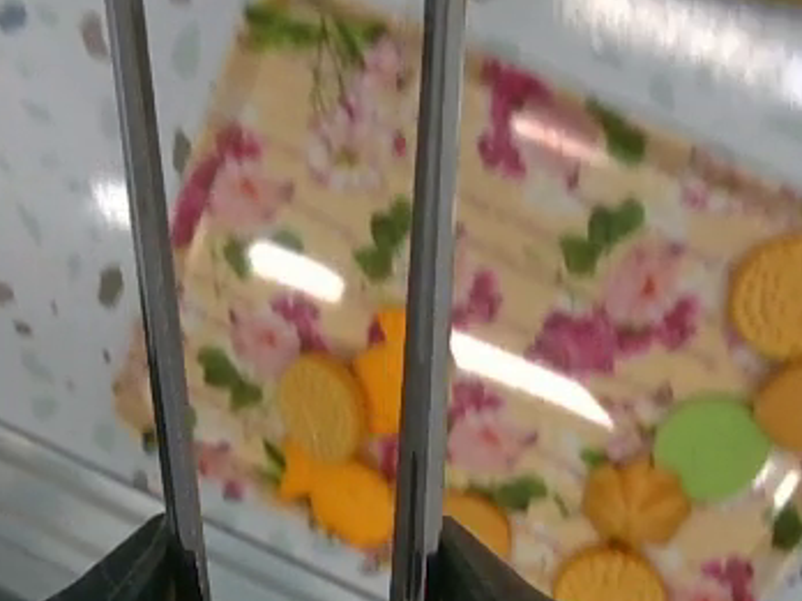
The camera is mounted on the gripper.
How far away along the pointing direction is the tray near 604,229 from the gripper fingertips? 20.9 cm
Need the left-right offset of the tray near 604,229 wrt the fingertips. Right by 11.7 cm
